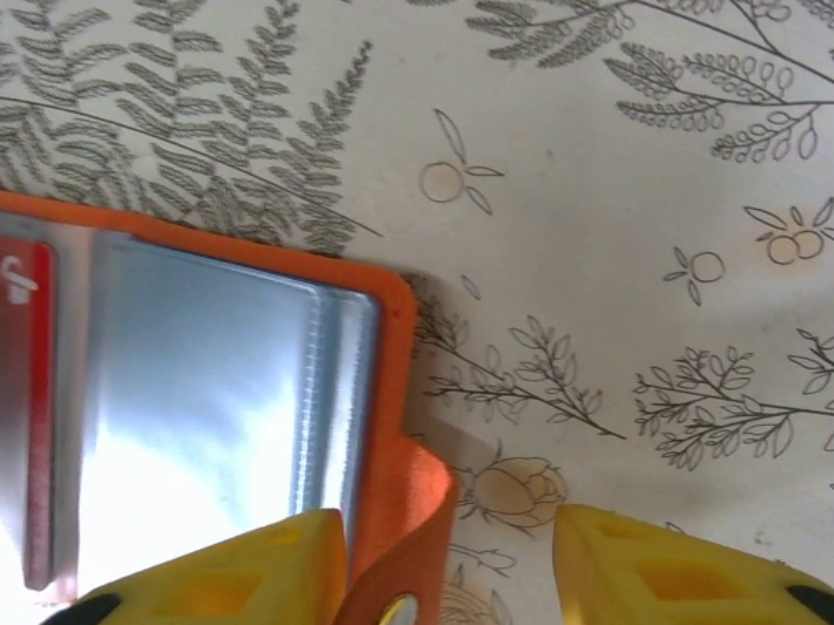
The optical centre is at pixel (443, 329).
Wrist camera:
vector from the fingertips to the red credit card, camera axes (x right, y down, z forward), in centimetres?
[-9.3, -5.1, 2.3]
